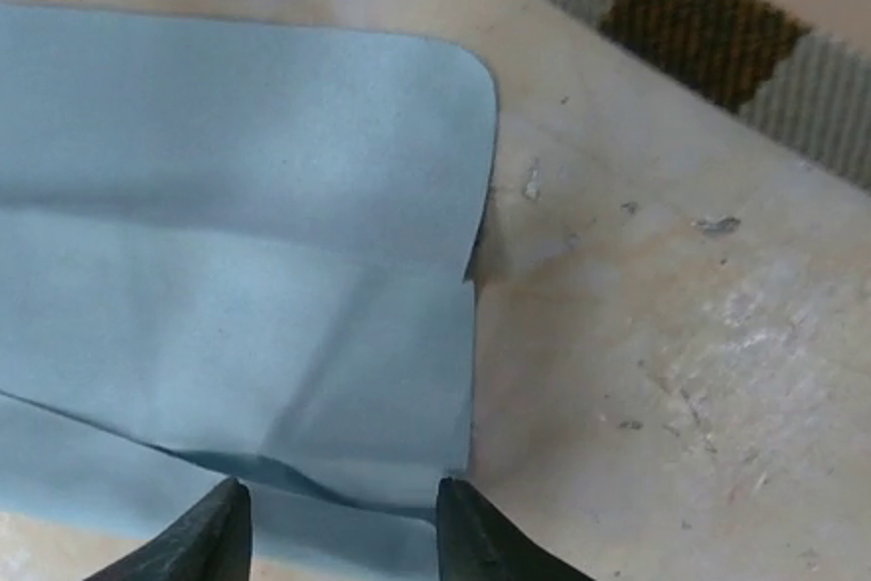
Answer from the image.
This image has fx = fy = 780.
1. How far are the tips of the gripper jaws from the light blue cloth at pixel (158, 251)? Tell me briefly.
The light blue cloth at pixel (158, 251) is located 0.059 m from the end effector's fingertips.
